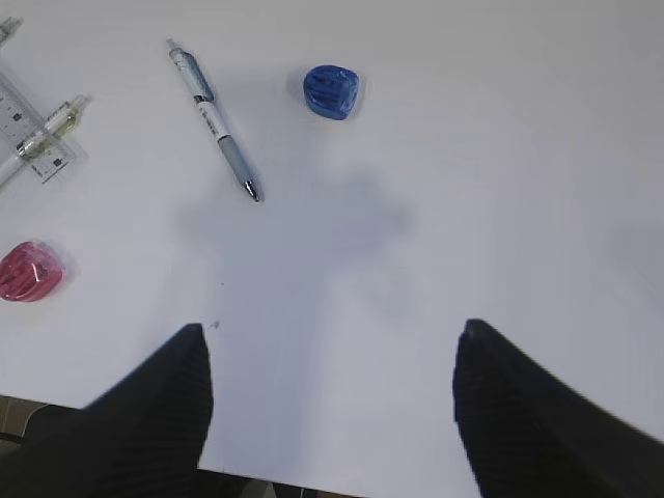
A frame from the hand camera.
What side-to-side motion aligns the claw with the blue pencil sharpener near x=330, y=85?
7 mm right.

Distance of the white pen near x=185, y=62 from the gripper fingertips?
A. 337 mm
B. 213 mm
A. 337 mm

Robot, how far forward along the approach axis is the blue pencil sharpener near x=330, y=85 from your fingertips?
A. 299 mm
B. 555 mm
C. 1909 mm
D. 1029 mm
A. 299 mm

